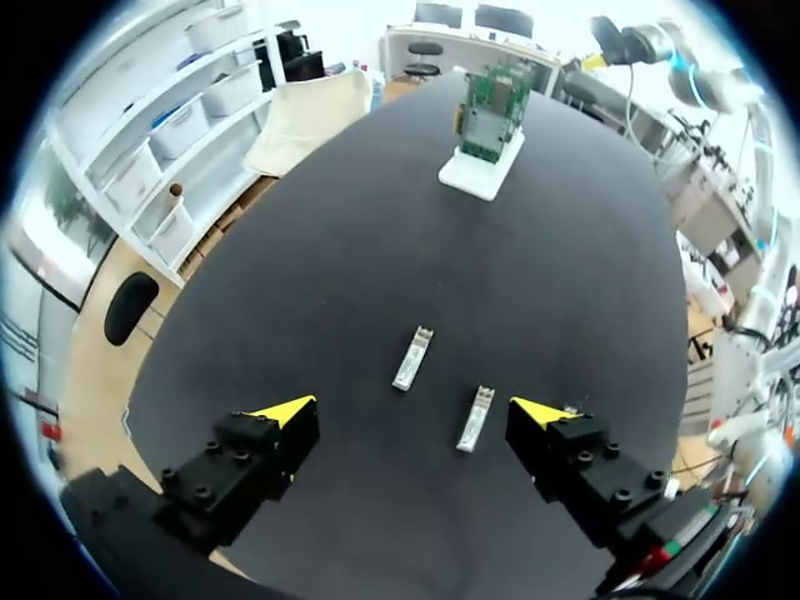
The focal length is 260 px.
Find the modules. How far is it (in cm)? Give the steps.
Position in the image: (411, 358)
Edges: (399, 389), (426, 329)
Apparent size = √((426 - 399)² + (389 - 329)²) = 66 px
Physical size ≈ 5.8 cm
Distance = focal length · physical size / apparent size = 260 · 5.8 / 66 = 22.8 cm
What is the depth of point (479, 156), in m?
0.293
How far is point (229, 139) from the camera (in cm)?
119.0
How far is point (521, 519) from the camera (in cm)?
15.9
